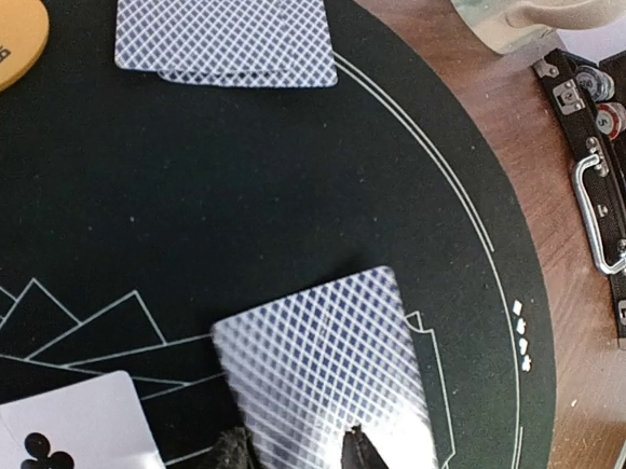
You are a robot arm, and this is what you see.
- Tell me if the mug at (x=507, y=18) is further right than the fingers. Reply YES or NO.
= YES.
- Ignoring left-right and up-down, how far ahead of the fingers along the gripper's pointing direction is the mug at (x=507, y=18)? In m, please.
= 0.170
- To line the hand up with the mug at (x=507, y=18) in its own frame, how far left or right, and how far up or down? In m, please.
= right: 0.143; up: 0.161
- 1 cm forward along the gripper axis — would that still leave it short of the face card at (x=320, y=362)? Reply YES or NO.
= YES.
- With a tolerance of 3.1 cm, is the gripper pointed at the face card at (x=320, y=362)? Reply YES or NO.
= YES.
